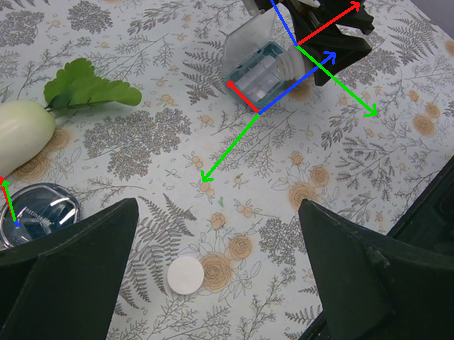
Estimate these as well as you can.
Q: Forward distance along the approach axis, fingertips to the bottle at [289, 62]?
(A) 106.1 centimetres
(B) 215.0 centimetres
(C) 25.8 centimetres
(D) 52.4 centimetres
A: C
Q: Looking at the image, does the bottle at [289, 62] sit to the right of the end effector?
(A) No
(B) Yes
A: B
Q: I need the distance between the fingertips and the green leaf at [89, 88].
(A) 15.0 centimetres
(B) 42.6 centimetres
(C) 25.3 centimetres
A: C
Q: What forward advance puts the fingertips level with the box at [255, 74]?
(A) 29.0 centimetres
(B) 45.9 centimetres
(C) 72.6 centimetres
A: A
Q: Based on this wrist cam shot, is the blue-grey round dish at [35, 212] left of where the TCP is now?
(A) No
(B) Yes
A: B
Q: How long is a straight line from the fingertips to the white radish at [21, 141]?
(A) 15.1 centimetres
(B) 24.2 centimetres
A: B
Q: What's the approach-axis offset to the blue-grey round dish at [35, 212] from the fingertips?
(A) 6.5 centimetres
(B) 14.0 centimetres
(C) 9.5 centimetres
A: A
